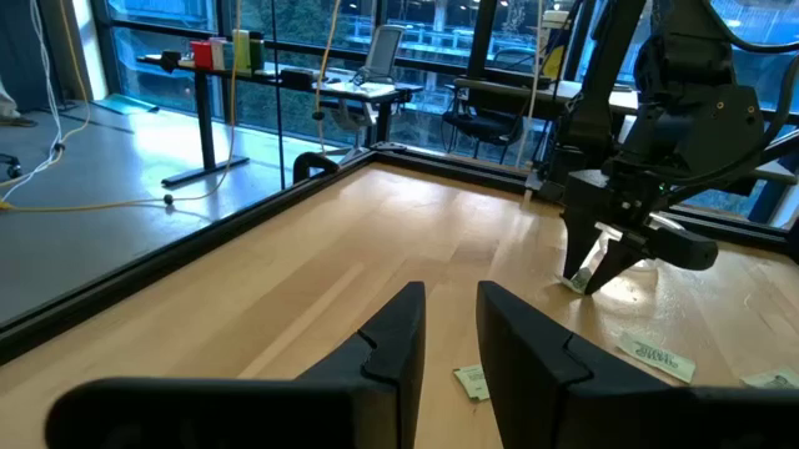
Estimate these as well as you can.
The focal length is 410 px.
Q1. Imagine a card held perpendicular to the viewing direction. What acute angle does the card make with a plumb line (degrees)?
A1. approx. 26°

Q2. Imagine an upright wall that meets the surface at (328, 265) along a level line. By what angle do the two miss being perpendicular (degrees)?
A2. approx. 0°

